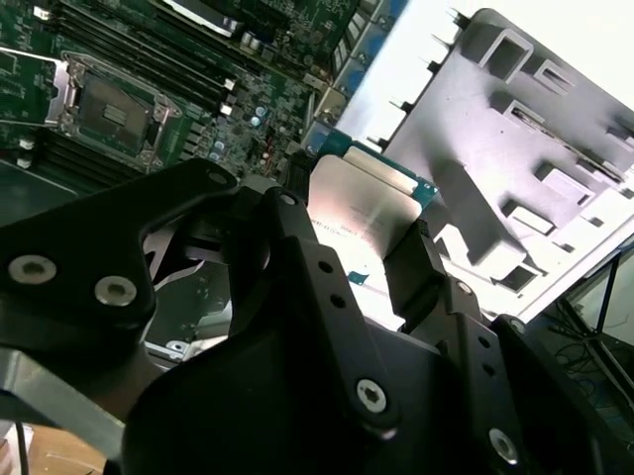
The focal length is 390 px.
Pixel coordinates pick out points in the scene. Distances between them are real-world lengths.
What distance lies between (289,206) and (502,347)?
0.073 meters

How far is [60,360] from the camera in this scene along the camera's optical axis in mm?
63

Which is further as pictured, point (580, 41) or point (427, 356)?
point (580, 41)

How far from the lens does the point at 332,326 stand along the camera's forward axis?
7.5cm

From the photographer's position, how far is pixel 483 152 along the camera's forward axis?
14.65 inches

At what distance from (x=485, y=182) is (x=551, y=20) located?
14.5cm

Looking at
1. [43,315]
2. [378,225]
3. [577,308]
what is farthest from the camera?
[577,308]

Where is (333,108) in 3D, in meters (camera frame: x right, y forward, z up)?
(0.010, 0.230, 0.074)

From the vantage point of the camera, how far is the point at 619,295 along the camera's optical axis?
136.6cm

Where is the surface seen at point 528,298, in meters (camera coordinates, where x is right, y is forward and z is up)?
(0.261, 0.478, -0.079)

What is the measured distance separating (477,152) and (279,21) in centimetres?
21.4

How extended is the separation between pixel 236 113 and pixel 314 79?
9.9cm

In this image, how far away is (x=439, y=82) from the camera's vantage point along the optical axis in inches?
13.35

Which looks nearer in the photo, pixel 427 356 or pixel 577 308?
pixel 427 356

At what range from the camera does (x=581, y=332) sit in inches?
49.03

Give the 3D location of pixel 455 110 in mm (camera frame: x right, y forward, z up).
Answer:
(126, 352, 112)

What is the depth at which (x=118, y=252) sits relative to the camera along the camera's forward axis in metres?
0.075

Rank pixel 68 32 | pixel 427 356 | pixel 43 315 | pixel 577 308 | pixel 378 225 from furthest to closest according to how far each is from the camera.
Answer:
1. pixel 577 308
2. pixel 68 32
3. pixel 378 225
4. pixel 427 356
5. pixel 43 315

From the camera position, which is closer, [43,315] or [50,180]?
[43,315]

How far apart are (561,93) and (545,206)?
12.4 centimetres

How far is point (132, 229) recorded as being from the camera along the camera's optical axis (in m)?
0.081

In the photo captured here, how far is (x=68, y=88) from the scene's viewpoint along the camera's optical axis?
12.73 inches

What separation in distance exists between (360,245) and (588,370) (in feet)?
7.103
